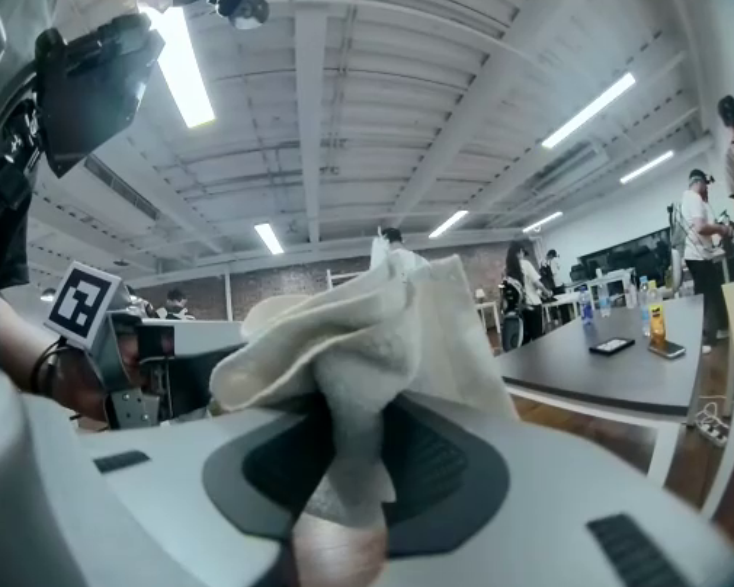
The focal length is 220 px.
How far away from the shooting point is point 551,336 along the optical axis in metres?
0.998

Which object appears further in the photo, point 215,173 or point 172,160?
point 215,173

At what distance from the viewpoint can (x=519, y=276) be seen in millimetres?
2209

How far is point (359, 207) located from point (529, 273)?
115.63 inches

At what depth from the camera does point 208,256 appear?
3.906 meters

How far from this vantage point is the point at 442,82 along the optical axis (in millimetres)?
1485

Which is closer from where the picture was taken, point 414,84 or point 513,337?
point 414,84

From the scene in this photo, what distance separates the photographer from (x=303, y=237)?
167.77 inches

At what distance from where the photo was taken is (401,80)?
4.782ft

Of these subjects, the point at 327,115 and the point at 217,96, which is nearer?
the point at 217,96

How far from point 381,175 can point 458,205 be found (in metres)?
2.292

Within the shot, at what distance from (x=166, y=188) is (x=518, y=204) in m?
6.480

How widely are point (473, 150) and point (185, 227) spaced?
14.260 feet

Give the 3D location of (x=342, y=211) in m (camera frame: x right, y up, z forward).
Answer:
(-0.449, 1.504, 3.827)

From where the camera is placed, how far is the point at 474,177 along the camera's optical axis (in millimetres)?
3368

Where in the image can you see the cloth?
[375,330]

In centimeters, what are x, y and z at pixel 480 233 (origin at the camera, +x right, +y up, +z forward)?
(282.7, 146.8, 500.0)

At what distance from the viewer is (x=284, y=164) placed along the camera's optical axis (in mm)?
2315
